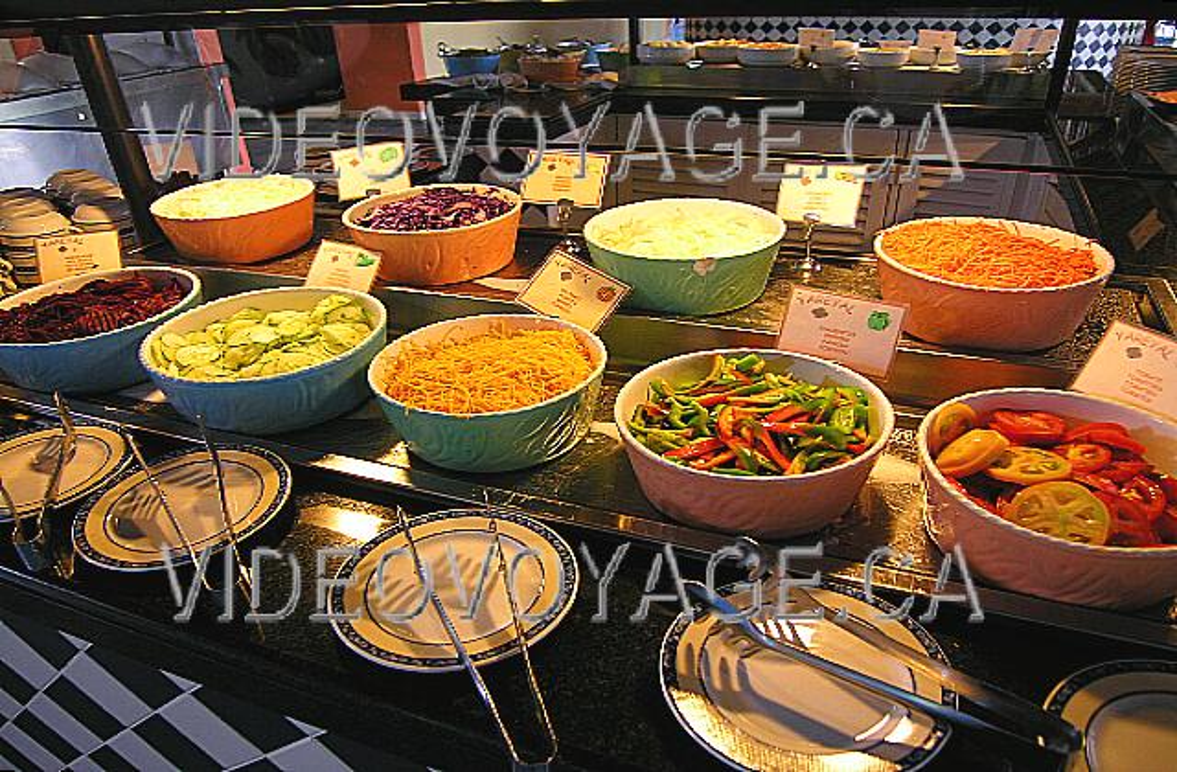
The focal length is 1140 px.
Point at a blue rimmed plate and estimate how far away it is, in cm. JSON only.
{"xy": [457, 587], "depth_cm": 100.7}
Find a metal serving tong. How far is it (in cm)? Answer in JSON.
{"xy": [935, 669], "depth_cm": 85.6}
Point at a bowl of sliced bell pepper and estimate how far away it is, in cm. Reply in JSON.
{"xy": [751, 438], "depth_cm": 103.0}
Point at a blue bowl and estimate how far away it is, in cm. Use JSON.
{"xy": [271, 390], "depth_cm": 120.5}
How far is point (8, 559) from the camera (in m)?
1.143
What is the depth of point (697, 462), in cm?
101.9
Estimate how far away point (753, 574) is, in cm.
97.2
